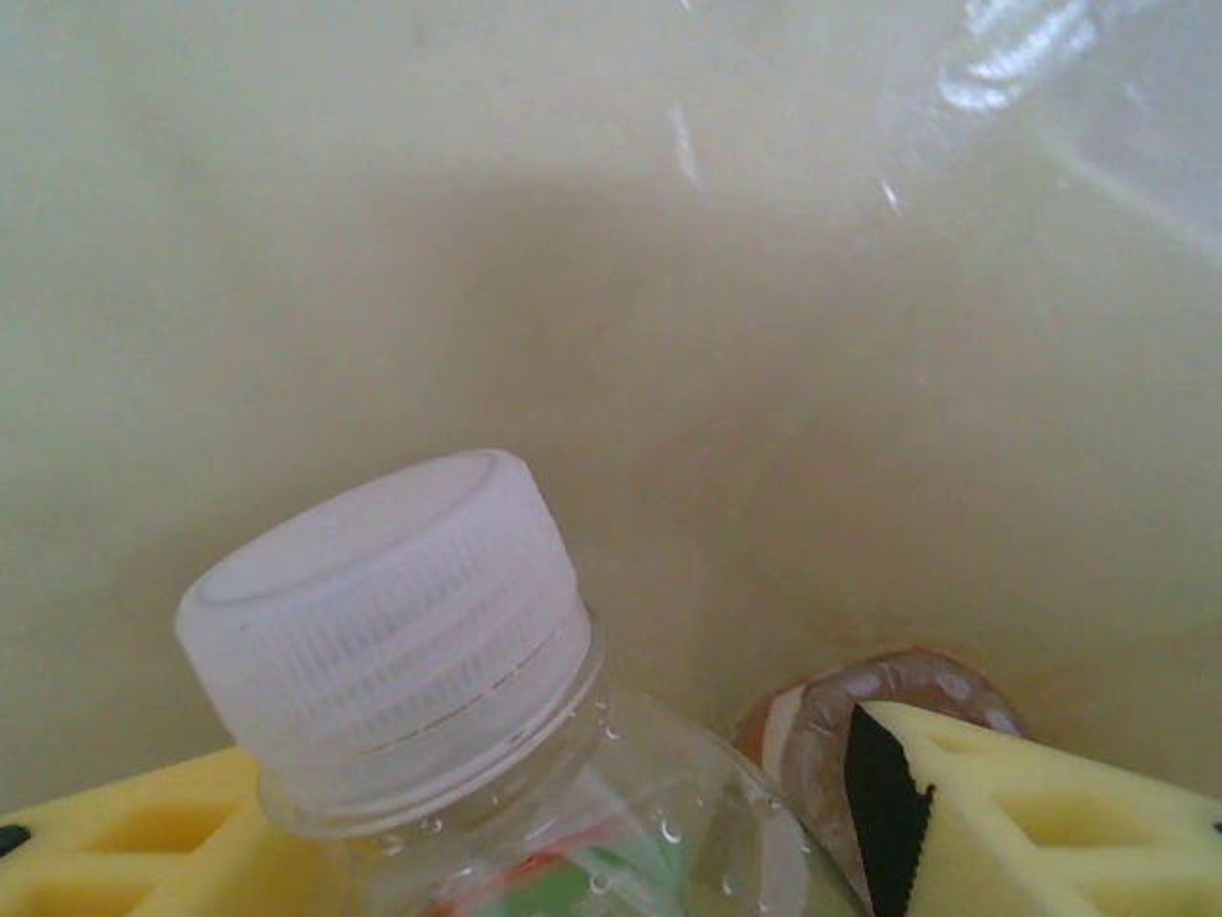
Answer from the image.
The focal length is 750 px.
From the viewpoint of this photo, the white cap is 6.3 centimetres away.
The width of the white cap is 3.5 centimetres.
